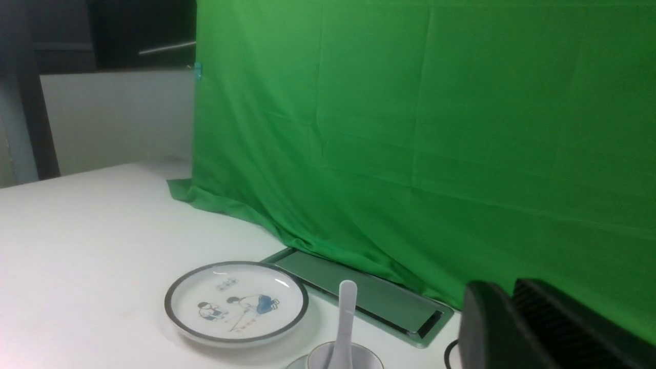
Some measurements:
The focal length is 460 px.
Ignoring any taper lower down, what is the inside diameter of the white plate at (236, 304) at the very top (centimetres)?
17.9
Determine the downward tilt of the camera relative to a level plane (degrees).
20
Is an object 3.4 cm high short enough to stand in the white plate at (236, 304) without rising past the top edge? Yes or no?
No
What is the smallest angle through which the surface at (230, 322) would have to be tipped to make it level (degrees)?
1
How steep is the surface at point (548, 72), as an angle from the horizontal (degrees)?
89
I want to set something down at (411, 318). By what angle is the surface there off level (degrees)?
0
